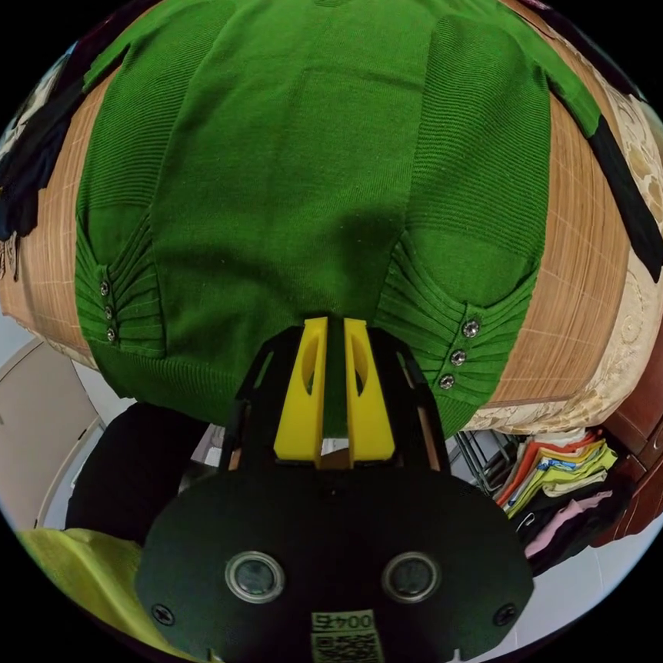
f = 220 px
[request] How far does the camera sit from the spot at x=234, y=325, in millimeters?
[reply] About 195 millimeters.
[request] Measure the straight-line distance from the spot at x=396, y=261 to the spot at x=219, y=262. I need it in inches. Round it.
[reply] My estimate is 6 inches.
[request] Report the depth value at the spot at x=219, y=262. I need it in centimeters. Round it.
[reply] About 17 centimeters.
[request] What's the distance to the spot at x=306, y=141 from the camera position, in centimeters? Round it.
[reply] 13 centimeters.
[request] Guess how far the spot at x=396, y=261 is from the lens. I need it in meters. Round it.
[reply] It's 0.18 meters away.
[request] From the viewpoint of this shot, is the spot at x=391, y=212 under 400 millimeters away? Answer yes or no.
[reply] Yes.
